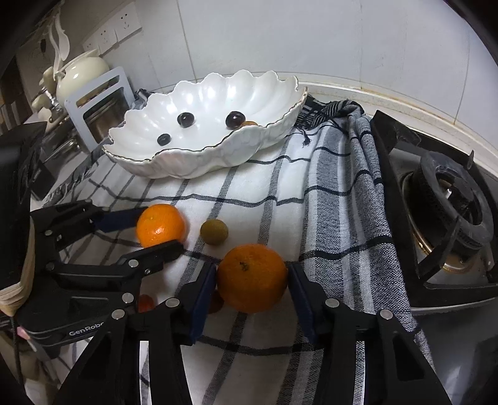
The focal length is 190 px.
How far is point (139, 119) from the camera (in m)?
0.257
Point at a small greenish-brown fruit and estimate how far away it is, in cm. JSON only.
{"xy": [214, 231], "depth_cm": 15.1}
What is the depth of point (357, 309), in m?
0.100
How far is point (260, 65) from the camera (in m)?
0.287
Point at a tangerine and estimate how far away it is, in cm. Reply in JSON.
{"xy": [161, 225], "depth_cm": 14.1}
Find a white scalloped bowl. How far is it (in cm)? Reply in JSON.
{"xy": [249, 87], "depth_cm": 29.4}
